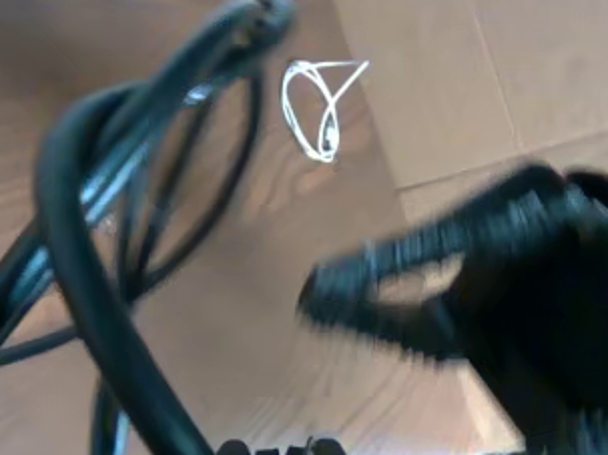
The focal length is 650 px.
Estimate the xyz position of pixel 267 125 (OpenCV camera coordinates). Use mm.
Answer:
(-36, -100, 641)

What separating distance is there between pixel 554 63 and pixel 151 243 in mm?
566

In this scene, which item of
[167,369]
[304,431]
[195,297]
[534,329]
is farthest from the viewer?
[304,431]

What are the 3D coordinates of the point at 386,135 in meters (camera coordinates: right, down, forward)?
(0.111, -0.126, 0.903)

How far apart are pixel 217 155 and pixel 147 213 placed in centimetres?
12.1

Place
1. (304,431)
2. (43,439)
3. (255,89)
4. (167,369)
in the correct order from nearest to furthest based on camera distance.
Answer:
(43,439)
(167,369)
(304,431)
(255,89)

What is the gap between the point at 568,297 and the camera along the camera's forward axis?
18.0cm

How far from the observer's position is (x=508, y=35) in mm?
796

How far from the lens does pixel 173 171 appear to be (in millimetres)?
472

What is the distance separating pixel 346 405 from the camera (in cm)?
64.0

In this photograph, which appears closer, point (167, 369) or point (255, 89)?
point (167, 369)

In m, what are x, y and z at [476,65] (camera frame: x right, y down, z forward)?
(0.213, -0.201, 0.823)

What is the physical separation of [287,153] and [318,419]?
261 millimetres

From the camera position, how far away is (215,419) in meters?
0.466

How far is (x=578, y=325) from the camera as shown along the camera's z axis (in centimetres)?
17.7

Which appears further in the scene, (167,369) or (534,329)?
(167,369)

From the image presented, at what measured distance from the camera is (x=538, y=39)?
2.565 feet

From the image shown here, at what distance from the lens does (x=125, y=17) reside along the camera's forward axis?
48.9cm

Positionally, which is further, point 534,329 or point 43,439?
point 43,439

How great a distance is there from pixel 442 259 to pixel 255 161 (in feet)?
1.467

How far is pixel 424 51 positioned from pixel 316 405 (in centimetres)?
48.5

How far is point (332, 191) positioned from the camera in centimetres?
73.1
